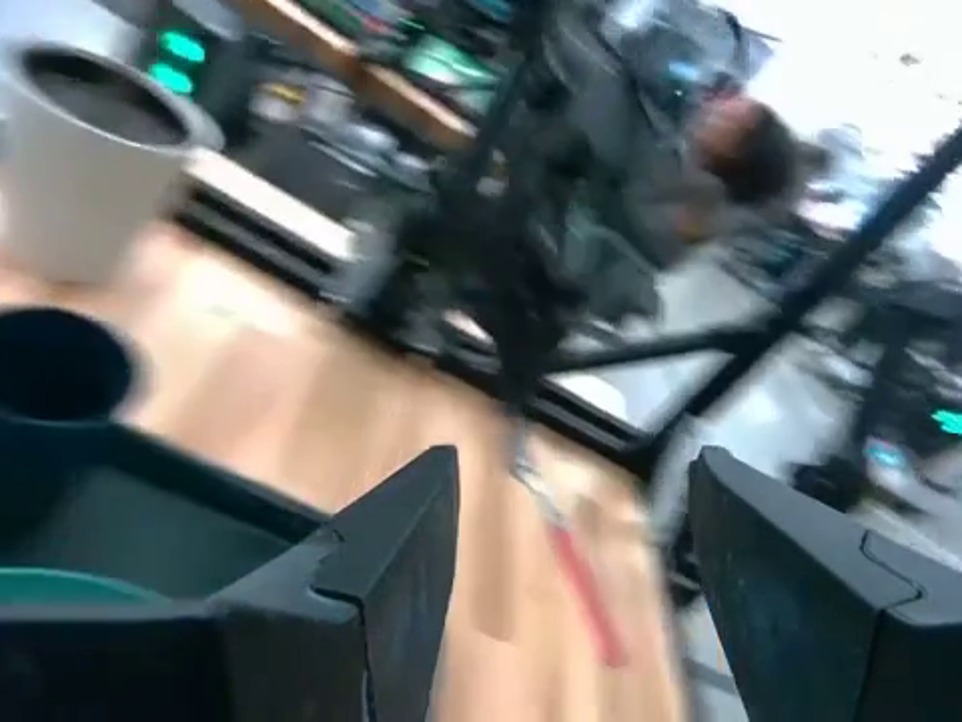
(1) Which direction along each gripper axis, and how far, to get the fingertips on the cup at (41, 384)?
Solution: 26.7 centimetres to the left, 6.8 centimetres down, 21.6 centimetres forward.
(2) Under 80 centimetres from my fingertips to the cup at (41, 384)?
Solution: Yep.
